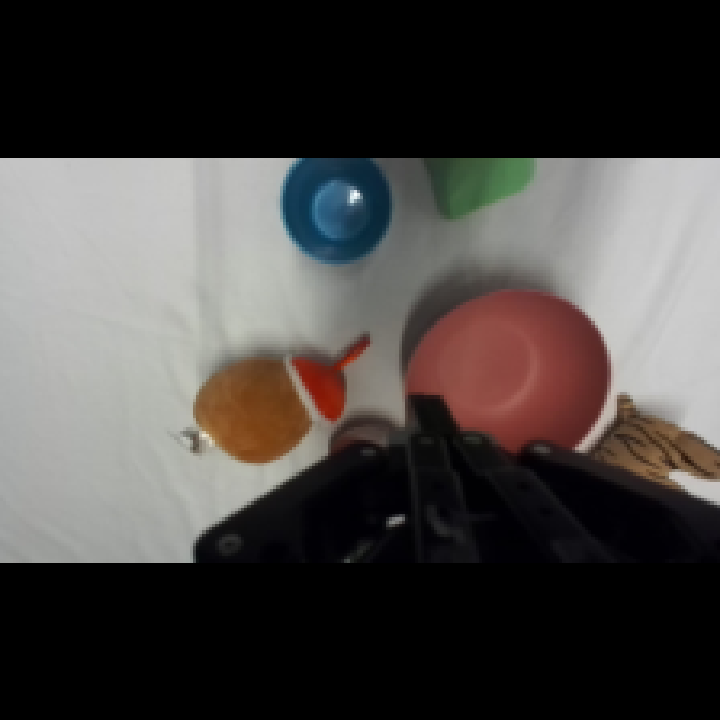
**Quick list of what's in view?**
Blue cup, green object, pink bowl, brown plush with red part, tiger-striped toy, gripper, white cloth

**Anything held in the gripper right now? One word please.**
Nothing

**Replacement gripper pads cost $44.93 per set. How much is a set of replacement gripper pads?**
A set costs $44.93.

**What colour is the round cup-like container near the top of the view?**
It's blue.

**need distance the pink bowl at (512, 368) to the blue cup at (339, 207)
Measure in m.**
Close to 0.227 m.

